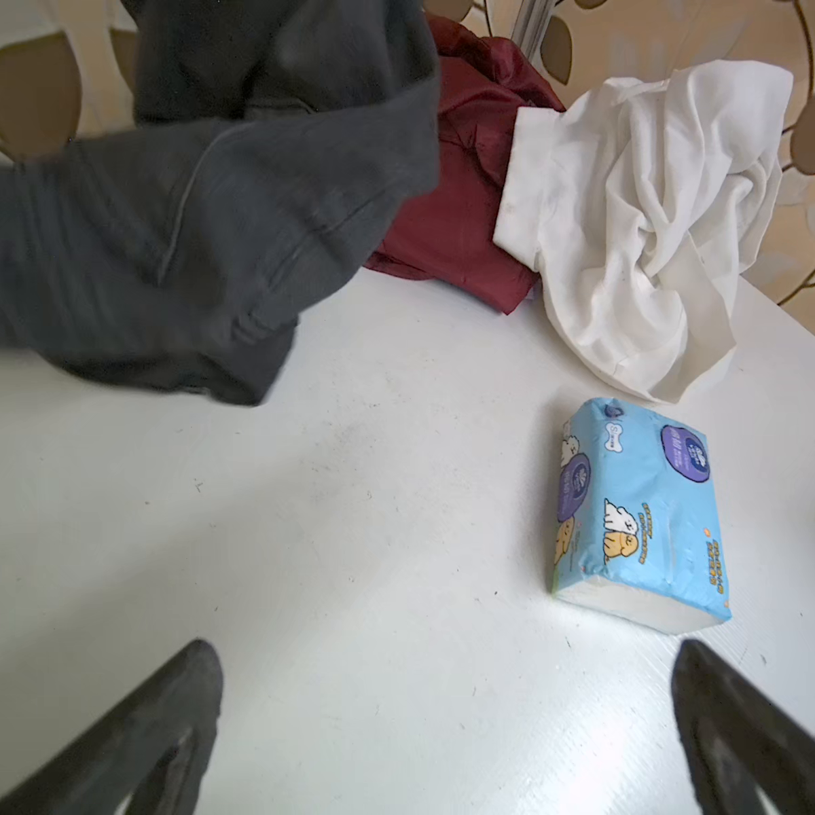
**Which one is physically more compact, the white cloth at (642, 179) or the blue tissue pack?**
the blue tissue pack

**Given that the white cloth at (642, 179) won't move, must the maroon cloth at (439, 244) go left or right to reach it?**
right

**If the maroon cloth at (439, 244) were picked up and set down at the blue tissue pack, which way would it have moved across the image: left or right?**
right

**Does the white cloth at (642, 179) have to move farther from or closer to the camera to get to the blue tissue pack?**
closer

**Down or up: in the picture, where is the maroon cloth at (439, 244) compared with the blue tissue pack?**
up

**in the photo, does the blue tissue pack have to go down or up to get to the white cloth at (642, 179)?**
up

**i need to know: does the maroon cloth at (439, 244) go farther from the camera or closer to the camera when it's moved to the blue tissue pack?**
closer

